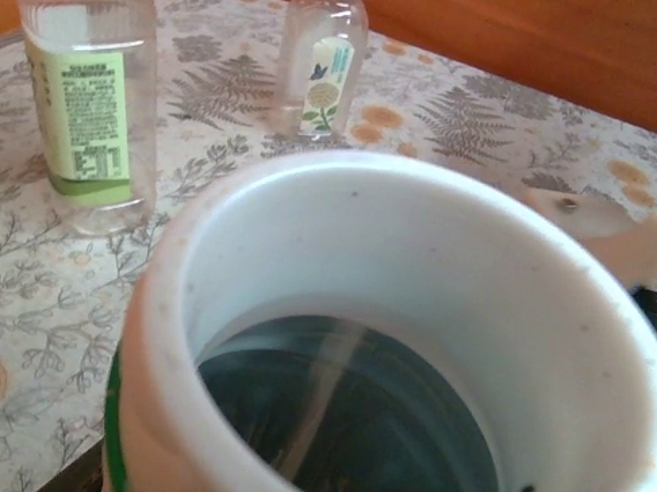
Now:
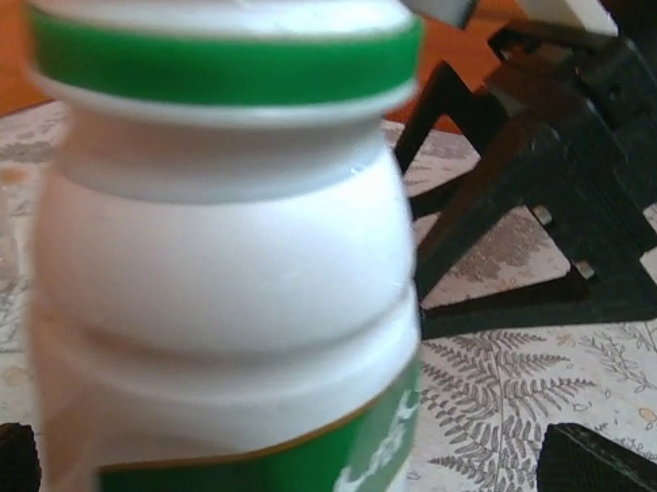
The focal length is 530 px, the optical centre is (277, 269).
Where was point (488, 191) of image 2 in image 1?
moved
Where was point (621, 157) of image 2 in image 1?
out of view
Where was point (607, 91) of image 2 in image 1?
out of view
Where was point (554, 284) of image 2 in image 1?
moved
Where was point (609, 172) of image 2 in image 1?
out of view
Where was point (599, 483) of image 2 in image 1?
out of view
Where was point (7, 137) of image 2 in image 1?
hidden
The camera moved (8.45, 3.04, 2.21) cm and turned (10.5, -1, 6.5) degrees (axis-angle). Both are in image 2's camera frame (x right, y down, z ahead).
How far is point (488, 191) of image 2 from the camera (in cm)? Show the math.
Same point in image 1: it moved, so can't triangulate
Depth ≈ 13.8 cm
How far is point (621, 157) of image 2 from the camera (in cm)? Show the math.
Same point in image 1: out of view, so can't triangulate
Depth ≈ 13.2 cm
